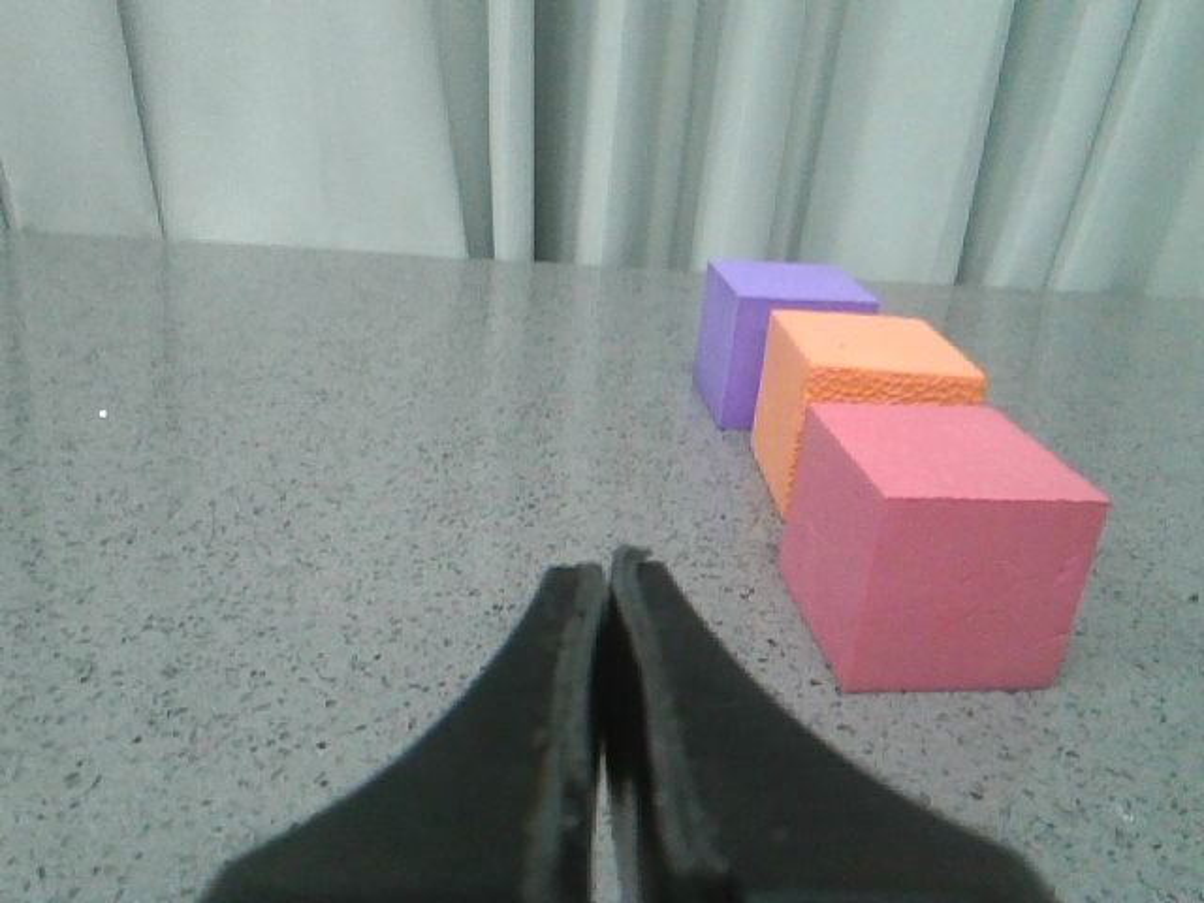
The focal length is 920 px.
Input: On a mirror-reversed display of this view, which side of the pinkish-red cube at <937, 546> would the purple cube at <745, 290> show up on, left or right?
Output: right
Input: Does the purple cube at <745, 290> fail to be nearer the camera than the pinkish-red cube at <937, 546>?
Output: yes
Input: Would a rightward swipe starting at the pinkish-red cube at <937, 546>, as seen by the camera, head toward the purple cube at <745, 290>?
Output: no
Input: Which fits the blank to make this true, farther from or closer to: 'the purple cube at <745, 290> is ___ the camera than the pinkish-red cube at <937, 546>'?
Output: farther from
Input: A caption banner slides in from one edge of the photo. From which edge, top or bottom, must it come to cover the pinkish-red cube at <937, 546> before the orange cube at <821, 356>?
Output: bottom
